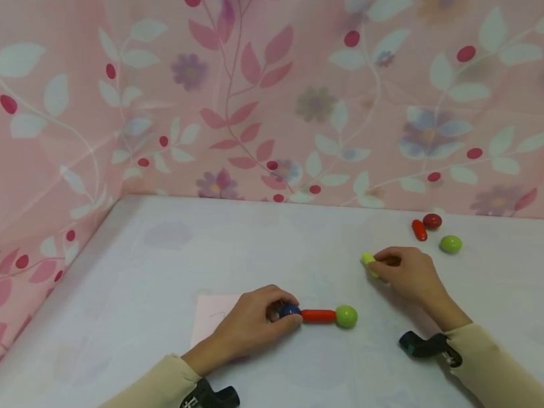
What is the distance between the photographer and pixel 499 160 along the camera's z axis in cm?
59.1

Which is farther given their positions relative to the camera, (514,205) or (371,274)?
(514,205)

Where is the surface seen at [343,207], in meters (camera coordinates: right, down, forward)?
(0.164, 0.010, 0.717)

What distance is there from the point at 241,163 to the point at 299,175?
12.6cm

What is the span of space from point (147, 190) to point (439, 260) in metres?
0.65

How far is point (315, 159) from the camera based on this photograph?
63.5 centimetres

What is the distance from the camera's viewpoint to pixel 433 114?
1.803ft

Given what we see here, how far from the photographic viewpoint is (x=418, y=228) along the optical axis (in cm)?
63.1

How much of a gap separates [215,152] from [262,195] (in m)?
0.15

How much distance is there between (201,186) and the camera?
70.1 cm

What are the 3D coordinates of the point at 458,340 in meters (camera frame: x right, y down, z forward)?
(0.239, 0.193, 0.403)

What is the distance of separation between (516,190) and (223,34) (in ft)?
2.08

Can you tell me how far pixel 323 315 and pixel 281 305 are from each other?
6.7cm

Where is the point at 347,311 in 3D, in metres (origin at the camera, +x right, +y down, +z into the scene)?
(0.113, 0.180, 0.470)

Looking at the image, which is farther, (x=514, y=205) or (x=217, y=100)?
(x=514, y=205)

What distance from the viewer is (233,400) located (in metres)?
0.38

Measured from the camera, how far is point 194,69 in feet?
1.77

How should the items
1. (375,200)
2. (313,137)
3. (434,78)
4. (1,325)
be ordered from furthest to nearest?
(375,200) → (313,137) → (434,78) → (1,325)

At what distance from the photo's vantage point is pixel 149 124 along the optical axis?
608 mm

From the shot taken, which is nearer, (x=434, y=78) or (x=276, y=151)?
(x=434, y=78)

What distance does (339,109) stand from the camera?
1.845 feet

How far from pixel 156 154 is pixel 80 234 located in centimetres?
23.3

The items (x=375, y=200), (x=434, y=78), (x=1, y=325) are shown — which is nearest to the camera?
(x=1, y=325)
